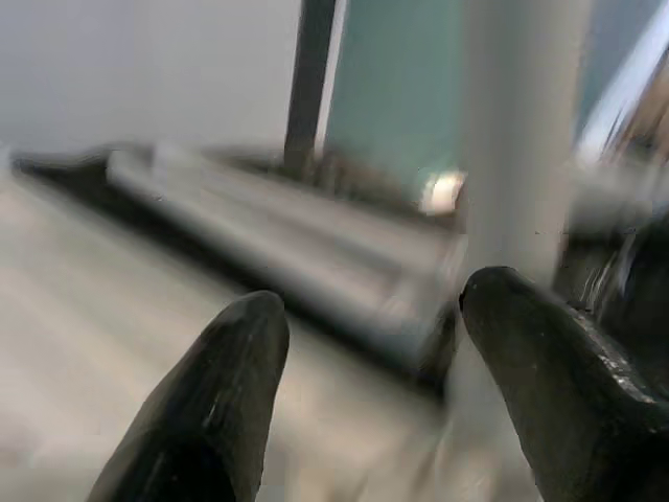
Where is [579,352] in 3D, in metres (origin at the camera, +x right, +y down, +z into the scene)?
(0.037, 0.016, 0.065)

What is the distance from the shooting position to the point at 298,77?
0.693 m

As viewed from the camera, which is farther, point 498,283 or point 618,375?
point 498,283

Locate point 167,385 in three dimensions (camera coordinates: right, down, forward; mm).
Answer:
(-26, 20, 64)

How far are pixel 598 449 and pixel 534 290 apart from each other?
3.0 centimetres

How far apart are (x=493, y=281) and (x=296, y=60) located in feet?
2.197

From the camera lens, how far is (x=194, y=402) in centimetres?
6.1

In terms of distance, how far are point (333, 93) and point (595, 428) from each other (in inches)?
30.28

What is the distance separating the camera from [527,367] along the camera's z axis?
0.236 feet

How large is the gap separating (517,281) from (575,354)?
0.022 m

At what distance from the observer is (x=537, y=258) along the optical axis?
10.0cm

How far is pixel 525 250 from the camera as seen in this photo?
0.100 metres

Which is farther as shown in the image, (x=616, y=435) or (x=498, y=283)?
(x=498, y=283)

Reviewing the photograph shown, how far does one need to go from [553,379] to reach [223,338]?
54 millimetres

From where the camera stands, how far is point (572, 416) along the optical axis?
0.063 meters

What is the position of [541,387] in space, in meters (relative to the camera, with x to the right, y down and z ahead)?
(0.033, 0.022, 0.068)

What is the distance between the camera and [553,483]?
6.5cm

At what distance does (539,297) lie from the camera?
0.078 metres

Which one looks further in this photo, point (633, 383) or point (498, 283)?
point (498, 283)

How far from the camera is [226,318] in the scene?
0.256ft

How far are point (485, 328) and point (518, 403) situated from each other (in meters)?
0.017
